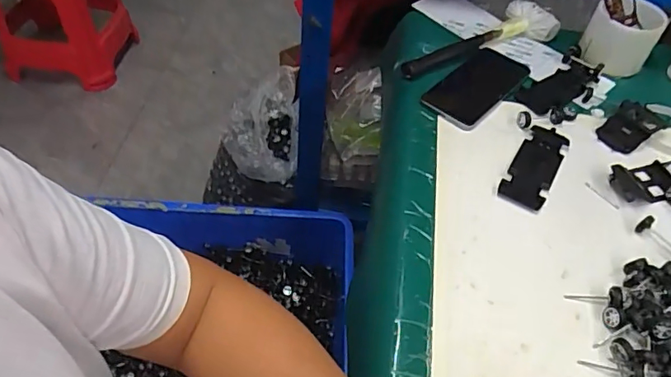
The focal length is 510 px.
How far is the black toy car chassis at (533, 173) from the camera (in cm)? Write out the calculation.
Edge pixels: (552, 128), (517, 204)
Actual span across the line of sight ≈ 9.3 cm
Span in the image = √((552 - 517)² + (204 - 128)²) = 84 px
Depth = focal length · actual span / span in the image = 510 · 9.3 / 84 = 56.5 cm
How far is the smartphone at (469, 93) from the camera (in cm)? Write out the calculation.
Edge pixels: (442, 115), (507, 56)
Actual span across the line of sight ≈ 11.2 cm
Span in the image = √((507 - 442)² + (115 - 56)²) = 88 px
Depth = focal length · actual span / span in the image = 510 · 11.2 / 88 = 64.9 cm
